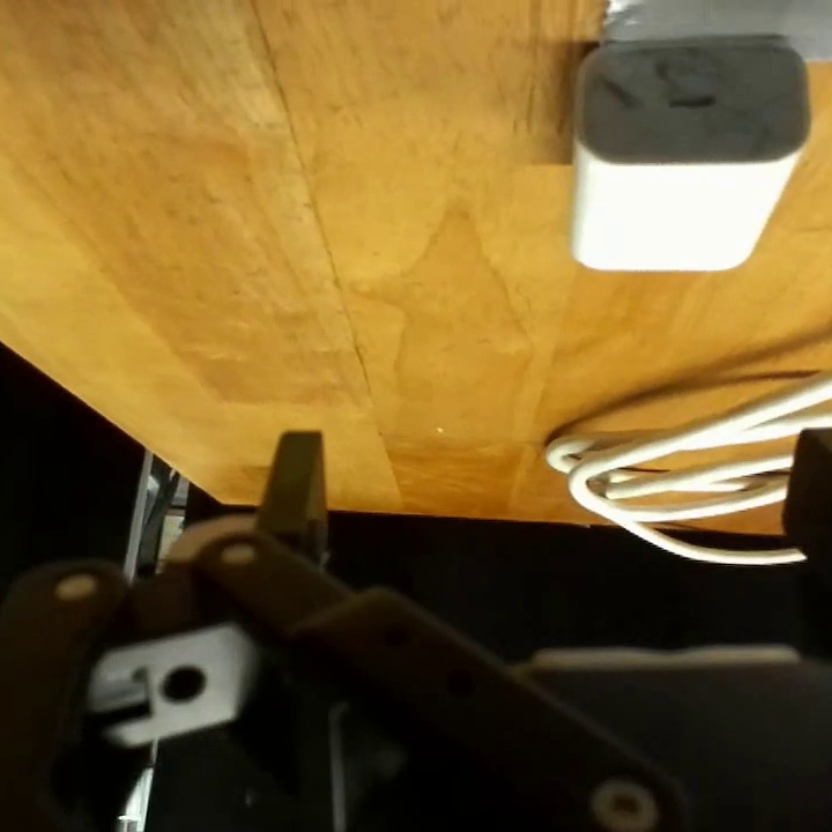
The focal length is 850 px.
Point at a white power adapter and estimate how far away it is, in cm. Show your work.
Location: (690, 105)
Endpoints: (574, 152), (797, 155)
Apparent span = √((797 − 574)² + (155 − 152)²) = 223 px
Actual span ≈ 3.9 cm
Distance = focal length × actual span ÷ apparent span = 850 × 3.9 ÷ 223 = 14.9 cm
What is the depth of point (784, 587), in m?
0.641
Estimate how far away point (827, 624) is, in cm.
62.1
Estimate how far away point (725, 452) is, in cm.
41.6
